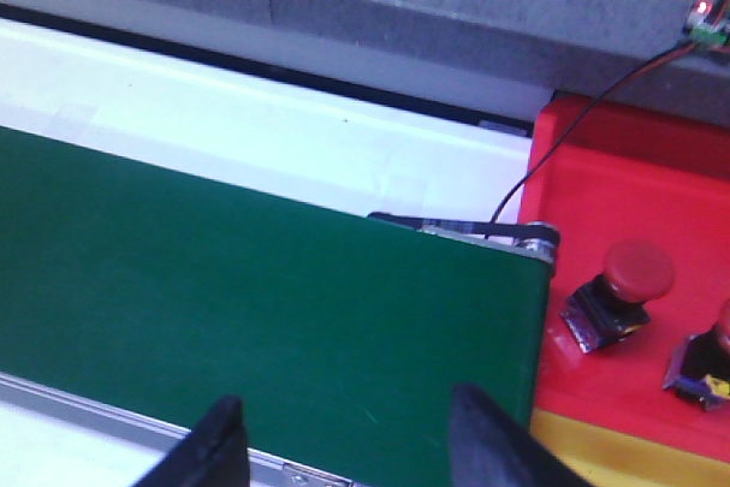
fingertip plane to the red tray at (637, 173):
372 millimeters
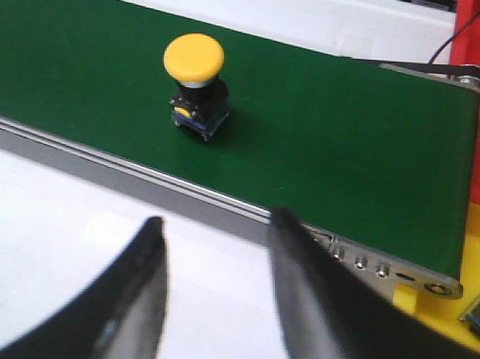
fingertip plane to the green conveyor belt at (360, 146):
210 millimeters
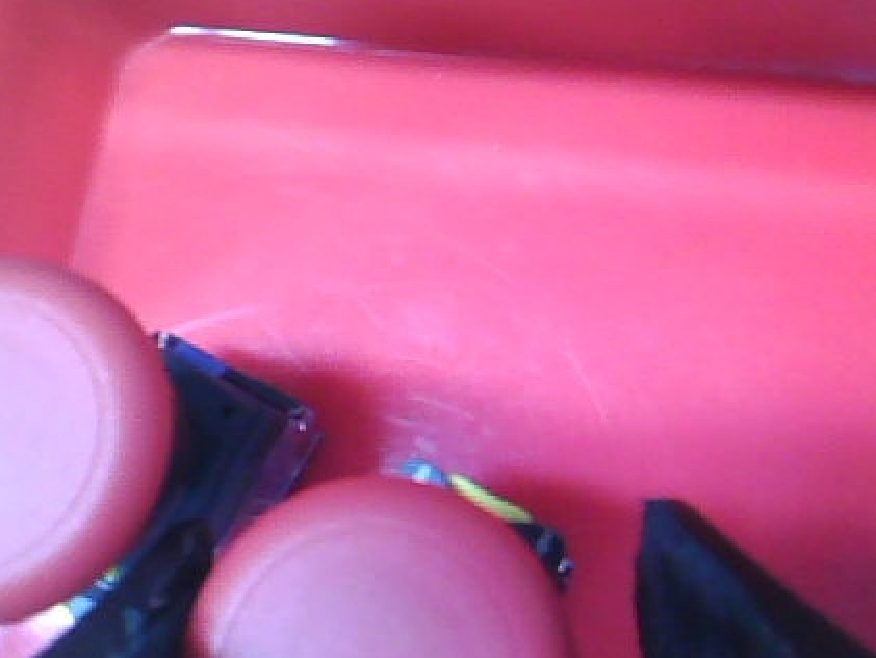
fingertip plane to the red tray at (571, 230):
80 millimeters
